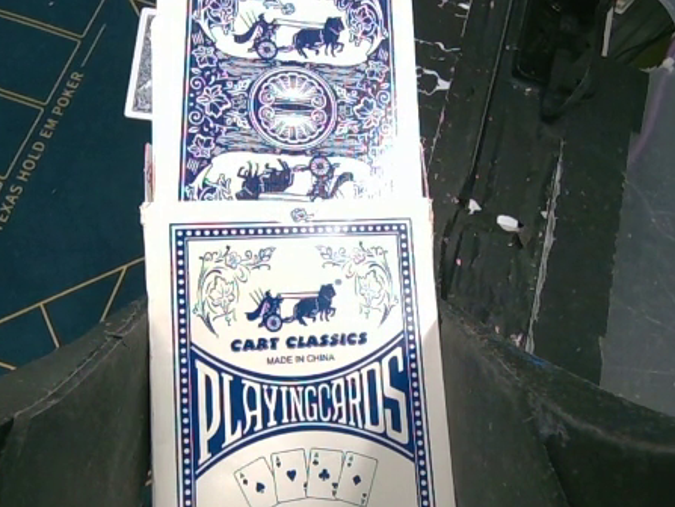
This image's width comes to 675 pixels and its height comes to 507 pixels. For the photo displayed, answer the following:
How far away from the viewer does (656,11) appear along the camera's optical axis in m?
0.541

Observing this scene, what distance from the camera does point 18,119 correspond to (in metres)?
0.408

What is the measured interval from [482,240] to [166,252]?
352 mm

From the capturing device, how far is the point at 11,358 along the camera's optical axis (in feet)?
1.188

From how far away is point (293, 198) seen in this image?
0.138m

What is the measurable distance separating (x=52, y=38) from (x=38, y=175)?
11.4 cm

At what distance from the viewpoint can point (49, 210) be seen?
393mm

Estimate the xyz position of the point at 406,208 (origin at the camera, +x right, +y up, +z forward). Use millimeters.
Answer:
(16, 11, 141)

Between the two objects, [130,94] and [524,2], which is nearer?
[130,94]

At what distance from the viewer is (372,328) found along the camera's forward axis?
0.133 meters

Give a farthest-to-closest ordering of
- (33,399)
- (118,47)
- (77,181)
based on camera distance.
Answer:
(118,47), (77,181), (33,399)

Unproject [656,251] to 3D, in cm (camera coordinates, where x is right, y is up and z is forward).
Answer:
(24.6, 0.2, 46.8)

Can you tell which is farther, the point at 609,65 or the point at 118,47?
the point at 609,65

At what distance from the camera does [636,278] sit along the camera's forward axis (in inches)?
18.01

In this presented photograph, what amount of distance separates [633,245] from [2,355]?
1.500 feet

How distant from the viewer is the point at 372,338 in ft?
0.434

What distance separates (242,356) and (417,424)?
0.125 feet

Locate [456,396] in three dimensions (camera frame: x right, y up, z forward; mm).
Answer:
(24, -29, 123)

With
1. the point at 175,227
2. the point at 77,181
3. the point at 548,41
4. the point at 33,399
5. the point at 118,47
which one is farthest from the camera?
the point at 548,41

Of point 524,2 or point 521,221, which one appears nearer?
point 521,221

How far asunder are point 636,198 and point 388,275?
16.26 inches

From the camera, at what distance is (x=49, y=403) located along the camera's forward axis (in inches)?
2.99

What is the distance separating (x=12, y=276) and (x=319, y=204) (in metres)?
0.319
